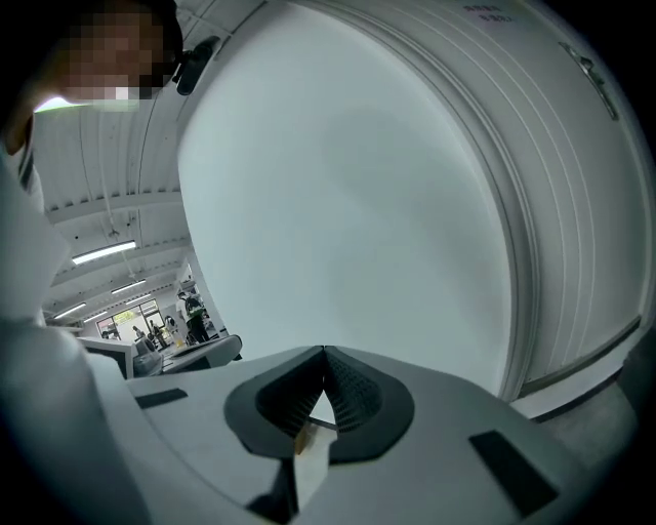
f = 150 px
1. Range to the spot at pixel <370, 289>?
15.8 inches
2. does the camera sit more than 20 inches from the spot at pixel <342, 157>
No
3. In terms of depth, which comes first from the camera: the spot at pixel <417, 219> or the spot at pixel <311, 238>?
The spot at pixel <417, 219>
